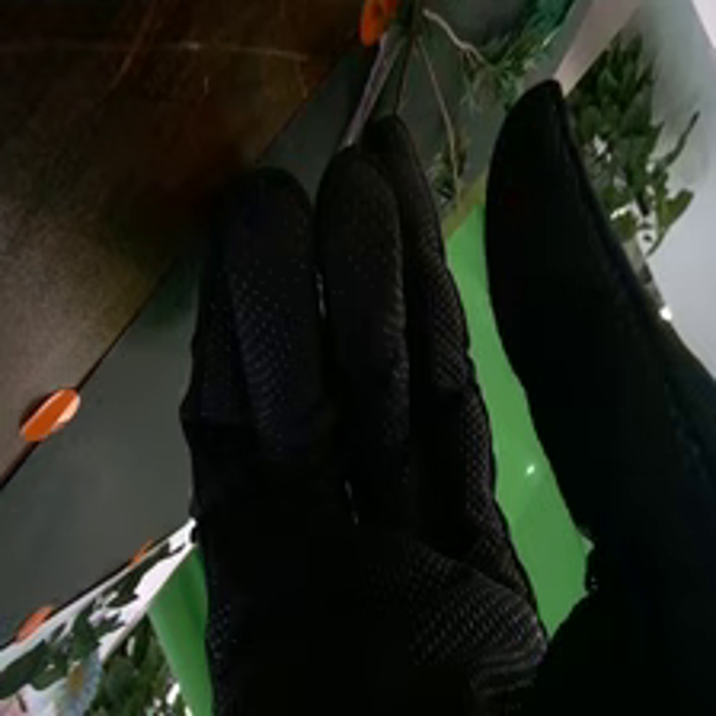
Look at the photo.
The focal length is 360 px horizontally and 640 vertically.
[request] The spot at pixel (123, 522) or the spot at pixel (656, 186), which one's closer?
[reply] the spot at pixel (123, 522)
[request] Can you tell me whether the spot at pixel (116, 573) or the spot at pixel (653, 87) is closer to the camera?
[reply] the spot at pixel (116, 573)
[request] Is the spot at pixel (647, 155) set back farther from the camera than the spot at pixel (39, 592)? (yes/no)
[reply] yes
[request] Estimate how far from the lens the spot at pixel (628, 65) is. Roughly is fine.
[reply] 2.1 metres
